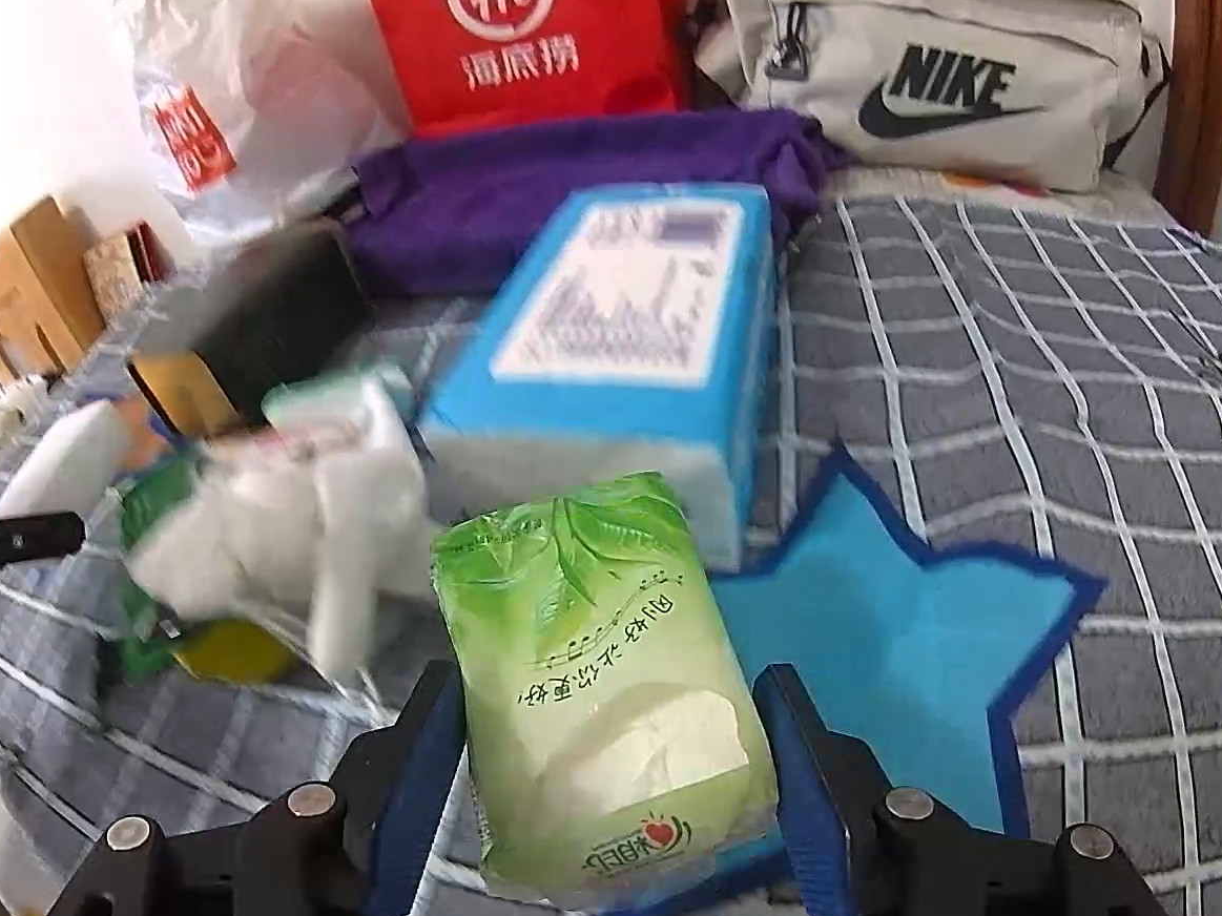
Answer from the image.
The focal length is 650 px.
Which side edge, left or right, could the white plastic bag at (256, 125) reach only after the longer sideways trip?
[A] left
[B] right
=> [B] right
Want the white plastic bag at (256, 125) closer to the image centre? Push it from which side, left or right?
[A] right
[B] left
=> [B] left
